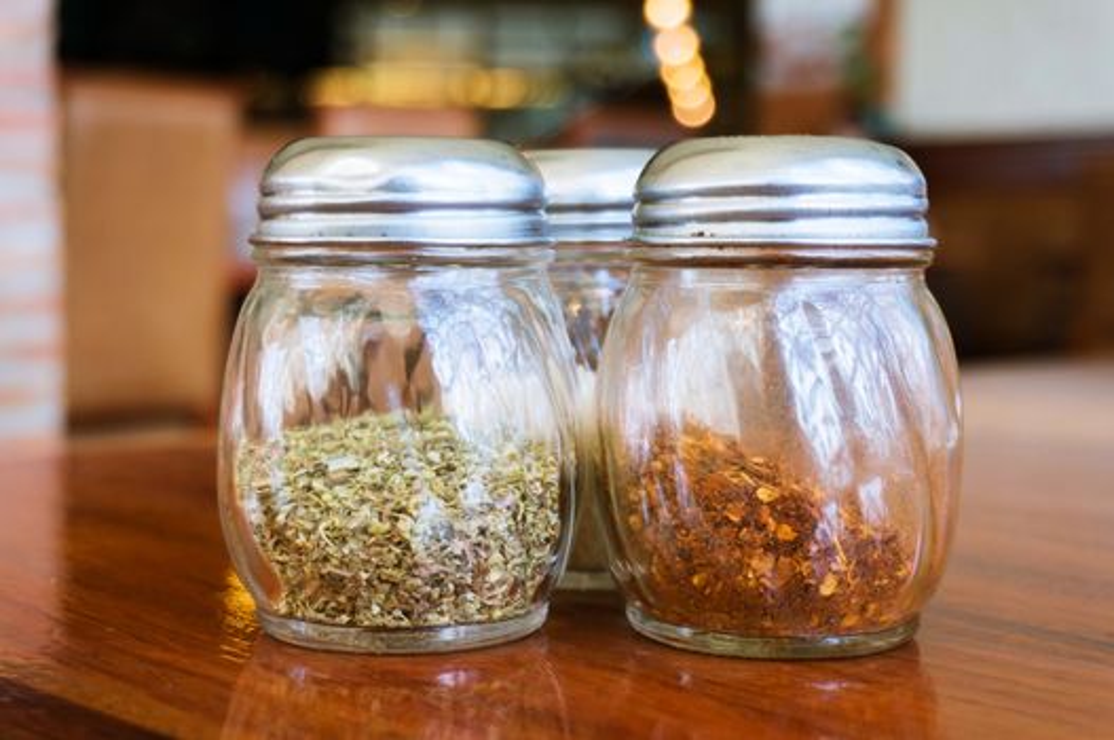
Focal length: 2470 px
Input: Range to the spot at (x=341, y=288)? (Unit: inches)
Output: 21.7 inches
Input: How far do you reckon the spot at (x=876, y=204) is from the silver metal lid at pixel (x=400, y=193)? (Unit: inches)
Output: 4.0 inches
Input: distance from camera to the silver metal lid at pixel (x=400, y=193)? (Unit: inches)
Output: 20.9 inches
